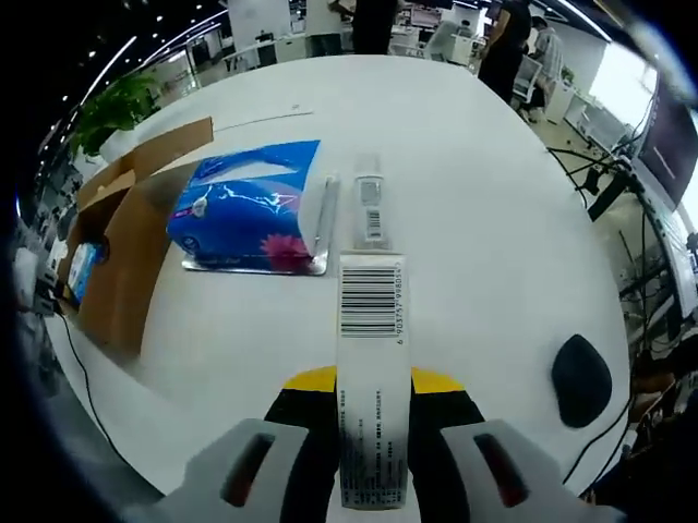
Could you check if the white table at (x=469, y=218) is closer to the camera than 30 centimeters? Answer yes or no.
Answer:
yes
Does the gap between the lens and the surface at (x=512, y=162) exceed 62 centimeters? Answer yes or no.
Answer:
no
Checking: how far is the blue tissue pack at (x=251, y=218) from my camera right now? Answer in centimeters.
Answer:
14.3 centimeters
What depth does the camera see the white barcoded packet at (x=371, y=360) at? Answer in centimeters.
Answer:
7.5 centimeters
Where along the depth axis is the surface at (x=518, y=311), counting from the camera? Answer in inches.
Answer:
6.6 inches
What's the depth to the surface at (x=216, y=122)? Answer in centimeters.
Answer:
34.1 centimeters
